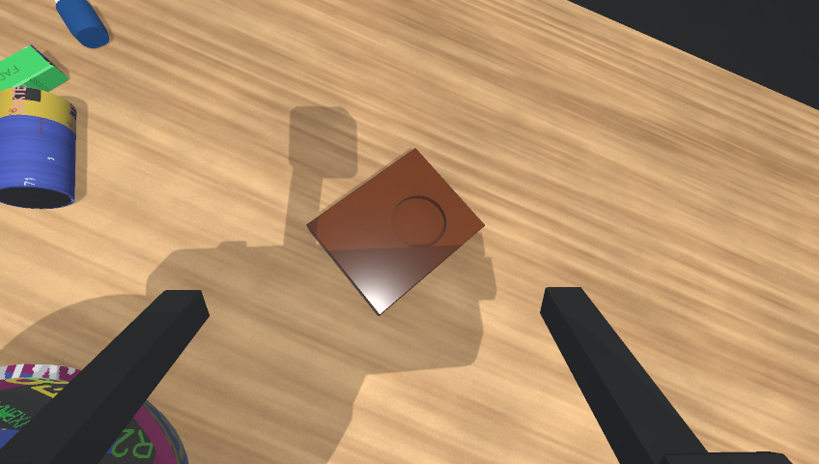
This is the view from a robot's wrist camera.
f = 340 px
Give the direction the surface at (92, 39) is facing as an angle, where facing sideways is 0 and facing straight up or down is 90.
roughly 0 deg
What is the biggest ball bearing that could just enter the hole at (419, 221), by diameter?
roughly 29 millimetres
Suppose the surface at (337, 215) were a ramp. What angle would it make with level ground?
roughly 0 deg
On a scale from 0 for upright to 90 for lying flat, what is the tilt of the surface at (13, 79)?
roughly 89 deg
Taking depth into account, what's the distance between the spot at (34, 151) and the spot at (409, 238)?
roughly 172 millimetres
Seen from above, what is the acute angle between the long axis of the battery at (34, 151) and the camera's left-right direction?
roughly 77 deg
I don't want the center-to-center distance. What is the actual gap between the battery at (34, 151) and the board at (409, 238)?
roughly 108 millimetres
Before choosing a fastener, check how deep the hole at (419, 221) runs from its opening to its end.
roughly 4 millimetres
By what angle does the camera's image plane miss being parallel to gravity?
roughly 72 deg
